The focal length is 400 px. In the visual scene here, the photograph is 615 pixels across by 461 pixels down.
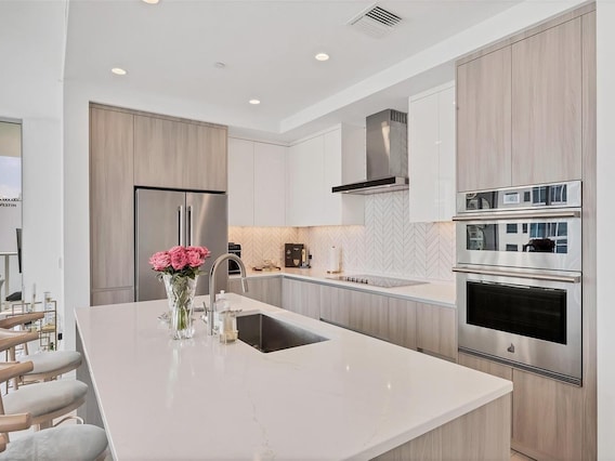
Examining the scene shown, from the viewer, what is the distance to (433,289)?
3093 millimetres

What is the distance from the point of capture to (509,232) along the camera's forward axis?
7.40 feet

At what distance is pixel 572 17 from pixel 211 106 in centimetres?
312

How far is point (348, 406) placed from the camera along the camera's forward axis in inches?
41.7

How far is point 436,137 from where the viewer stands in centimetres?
299

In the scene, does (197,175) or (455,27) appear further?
(197,175)

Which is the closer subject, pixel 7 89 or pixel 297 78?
pixel 297 78

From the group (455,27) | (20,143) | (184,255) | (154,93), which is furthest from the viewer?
(20,143)

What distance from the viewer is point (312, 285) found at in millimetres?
3977

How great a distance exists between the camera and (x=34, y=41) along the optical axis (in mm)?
3159

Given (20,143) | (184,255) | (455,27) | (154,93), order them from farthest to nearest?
(20,143) → (154,93) → (455,27) → (184,255)

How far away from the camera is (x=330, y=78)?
3.26 meters

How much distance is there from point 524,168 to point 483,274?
66 centimetres

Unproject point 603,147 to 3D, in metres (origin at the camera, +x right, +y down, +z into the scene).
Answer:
(1.40, -0.39, 1.82)

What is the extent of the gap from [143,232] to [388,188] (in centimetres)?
228

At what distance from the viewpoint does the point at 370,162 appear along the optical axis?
12.7ft

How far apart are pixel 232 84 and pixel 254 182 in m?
1.39

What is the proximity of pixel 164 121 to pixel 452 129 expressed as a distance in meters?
2.64

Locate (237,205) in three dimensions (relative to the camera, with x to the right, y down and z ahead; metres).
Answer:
(-0.78, -0.29, 4.48)

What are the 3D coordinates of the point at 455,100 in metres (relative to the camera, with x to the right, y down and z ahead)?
(0.98, -0.86, 2.59)

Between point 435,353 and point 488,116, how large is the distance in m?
1.60

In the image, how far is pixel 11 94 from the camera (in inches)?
164
